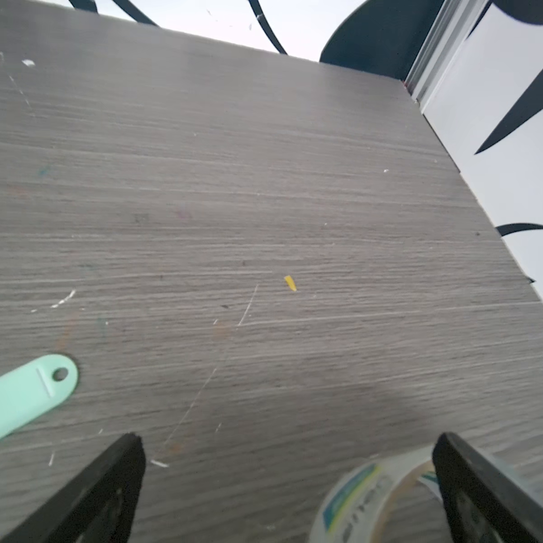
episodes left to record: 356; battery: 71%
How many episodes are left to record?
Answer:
356 episodes
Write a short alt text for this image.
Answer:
A gripper's view of a scratched grey wood-grain surface with a mint-green item and a roll of tape at its edges.
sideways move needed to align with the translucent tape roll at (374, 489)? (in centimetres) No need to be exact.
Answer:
3 to the right
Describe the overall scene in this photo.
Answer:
A grey wood-grain surface with scratches and small specks fills most of the view, with black-and-white patterned panels beyond its edges. A pale green object with a hole in its rounded end comes in from the left, and part of a roll of tape shows at the bottom. Two dark gripper fingers appear at the lower edge.
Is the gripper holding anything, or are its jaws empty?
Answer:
Nothing clearly held; the jaws are apart.
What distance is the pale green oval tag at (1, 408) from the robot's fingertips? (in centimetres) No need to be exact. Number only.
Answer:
12
